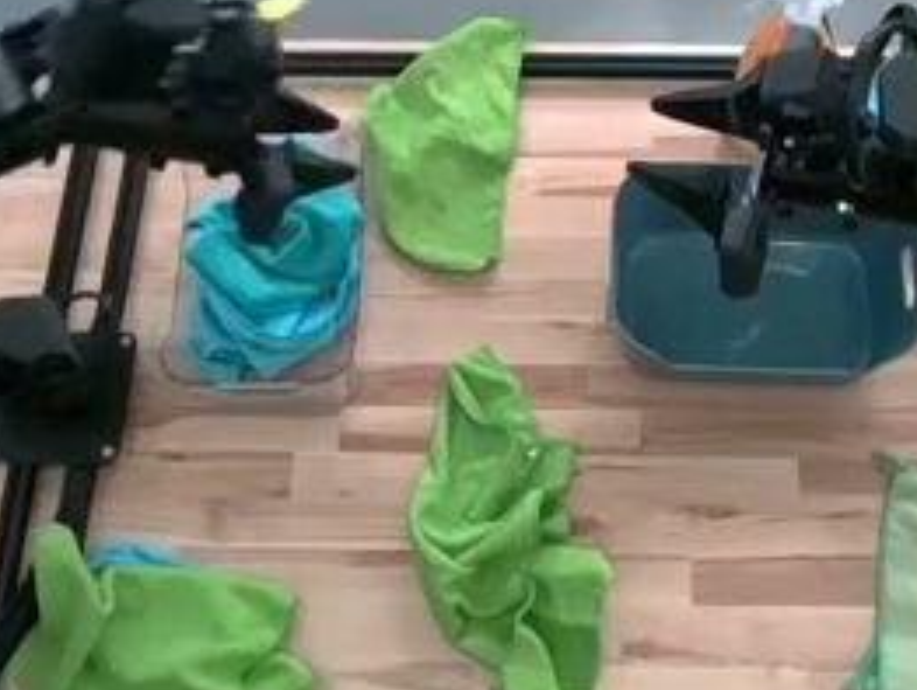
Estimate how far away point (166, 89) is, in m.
0.743
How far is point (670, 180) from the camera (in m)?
0.693
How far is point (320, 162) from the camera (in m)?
0.797
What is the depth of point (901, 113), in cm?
58.2
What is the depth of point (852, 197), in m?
0.662
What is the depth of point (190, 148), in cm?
75.8
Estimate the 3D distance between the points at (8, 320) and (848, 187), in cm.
66.3
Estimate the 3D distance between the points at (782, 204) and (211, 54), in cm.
39.1
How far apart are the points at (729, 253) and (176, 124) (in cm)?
37.6
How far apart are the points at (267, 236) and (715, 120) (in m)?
0.310
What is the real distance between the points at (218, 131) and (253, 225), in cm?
7.4
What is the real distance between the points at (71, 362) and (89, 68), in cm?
33.6
